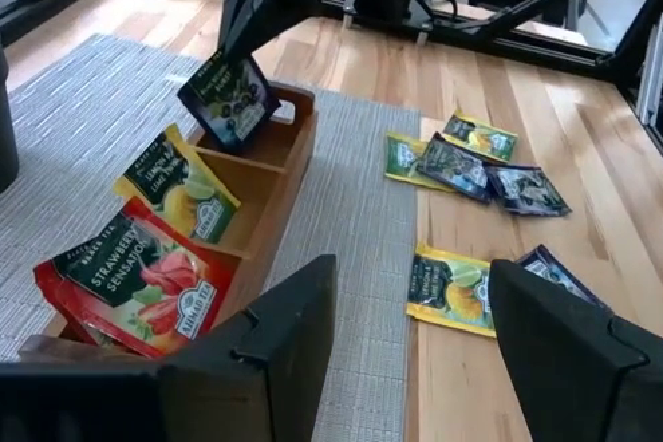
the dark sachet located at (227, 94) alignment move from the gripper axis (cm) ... left by 12.2 and up by 2.4
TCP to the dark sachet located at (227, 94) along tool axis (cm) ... 21.9
